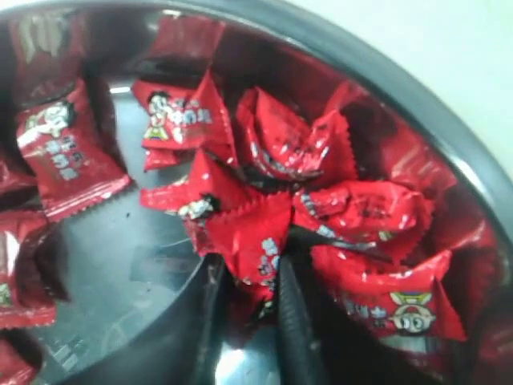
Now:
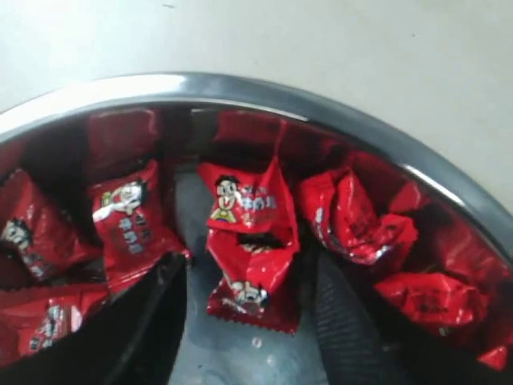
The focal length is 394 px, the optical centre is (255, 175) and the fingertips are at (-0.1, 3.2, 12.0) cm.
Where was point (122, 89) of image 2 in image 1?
out of view
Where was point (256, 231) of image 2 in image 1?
[188, 146]
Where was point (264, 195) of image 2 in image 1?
[196, 108]
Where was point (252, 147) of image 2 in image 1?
[186, 60]
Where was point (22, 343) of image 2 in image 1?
out of view
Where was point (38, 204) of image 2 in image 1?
out of view
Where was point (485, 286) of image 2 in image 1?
[430, 192]
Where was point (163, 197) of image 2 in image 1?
[99, 122]
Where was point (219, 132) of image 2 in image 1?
[151, 44]
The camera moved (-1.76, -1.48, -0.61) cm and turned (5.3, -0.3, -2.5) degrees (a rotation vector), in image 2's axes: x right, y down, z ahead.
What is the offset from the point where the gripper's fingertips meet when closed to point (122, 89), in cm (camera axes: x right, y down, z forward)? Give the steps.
Match in image 1: out of view, so can't triangulate
Depth ≈ 10.5 cm
Right of the camera = (x − centre x) × depth ÷ focal length = (122 − 255) × 10.5 ÷ 394 = -3.5 cm
Down from the camera = (y − centre y) × depth ÷ focal length = (89 − 175) × 10.5 ÷ 394 = -2.3 cm
Offset = (right, down, depth) − fingertips = (-3.5, -2.3, 10.5) − (-0.1, 3.2, 12.0) = (-3.4, -5.5, -1.5) cm
Between the fingers? no
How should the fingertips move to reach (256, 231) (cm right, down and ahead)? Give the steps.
Match in image 1: (188, 146)
Lens distortion: small
Corrected for the turn = (188, 146) rotated by (-5.3, 0.3, 2.5) degrees = (191, 180)
Parallax in x = 191 − 256 = -65 px
Pixels from centre = 191 − 255 = -64 px
Depth = (focal length × move right − pixels from centre × move ahead) ÷ parallax = (394 × (-1.76) − (-64) × (-0.61)) ÷ (-65) = (-693.44 − 39.04) ÷ (-65) = -732.48 ÷ (-65) = 11.3 cm
Right of the camera = (x − centre x) × depth ÷ focal length = (256 − 255) × 11.3 ÷ 394 = 0.0 cm
Down from the camera = (y − centre y) × depth ÷ focal length = (231 − 175) × 11.3 ÷ 394 = 1.6 cm
Offset = (right, down, depth) − fingertips = (0.0, 1.6, 11.3) − (-0.1, 3.2, 12.0) = (0.1, -1.6, -0.7) cm
Between the fingers? maybe
